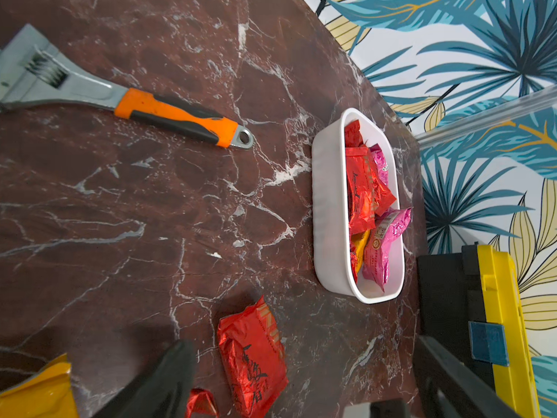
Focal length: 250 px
The gap between the jaw tips and the red sachet @ <251, 349> is about 15 cm.
